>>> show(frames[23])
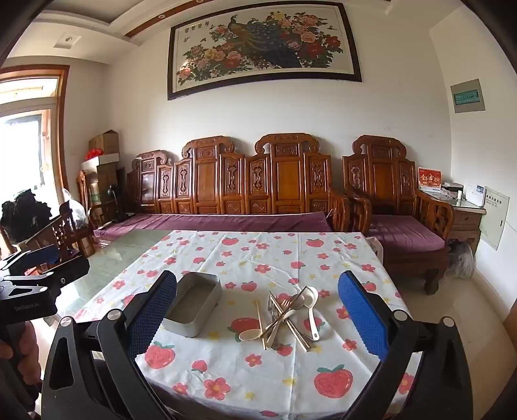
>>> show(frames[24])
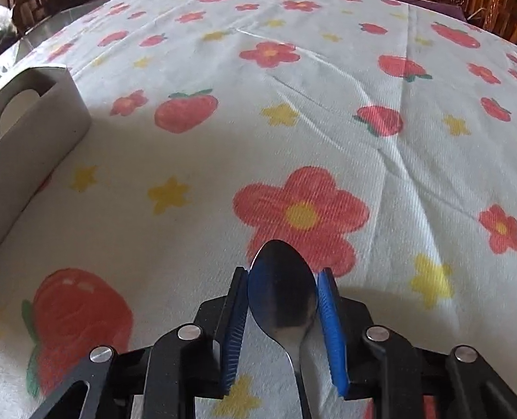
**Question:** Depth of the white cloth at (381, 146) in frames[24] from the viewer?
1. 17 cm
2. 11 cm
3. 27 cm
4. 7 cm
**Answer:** 1

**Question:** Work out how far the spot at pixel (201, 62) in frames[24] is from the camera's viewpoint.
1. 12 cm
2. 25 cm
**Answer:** 2

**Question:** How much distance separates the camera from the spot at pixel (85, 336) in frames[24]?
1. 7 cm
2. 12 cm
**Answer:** 2

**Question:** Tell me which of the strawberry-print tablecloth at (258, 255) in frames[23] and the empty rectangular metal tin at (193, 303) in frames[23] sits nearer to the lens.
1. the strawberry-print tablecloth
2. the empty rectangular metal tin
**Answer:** 2

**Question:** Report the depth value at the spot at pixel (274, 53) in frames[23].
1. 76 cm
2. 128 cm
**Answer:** 2

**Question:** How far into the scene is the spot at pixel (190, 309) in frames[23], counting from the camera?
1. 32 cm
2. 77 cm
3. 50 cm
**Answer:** 3

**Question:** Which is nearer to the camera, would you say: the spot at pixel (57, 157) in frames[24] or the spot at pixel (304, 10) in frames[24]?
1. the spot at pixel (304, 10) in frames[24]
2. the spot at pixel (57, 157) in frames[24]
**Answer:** 2

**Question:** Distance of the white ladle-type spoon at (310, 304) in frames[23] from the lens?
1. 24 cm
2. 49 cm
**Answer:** 2

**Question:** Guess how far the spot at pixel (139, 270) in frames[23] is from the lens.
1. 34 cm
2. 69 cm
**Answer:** 2

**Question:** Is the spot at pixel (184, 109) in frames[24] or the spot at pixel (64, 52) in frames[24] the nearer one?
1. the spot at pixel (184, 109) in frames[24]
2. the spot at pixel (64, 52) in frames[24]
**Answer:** 1

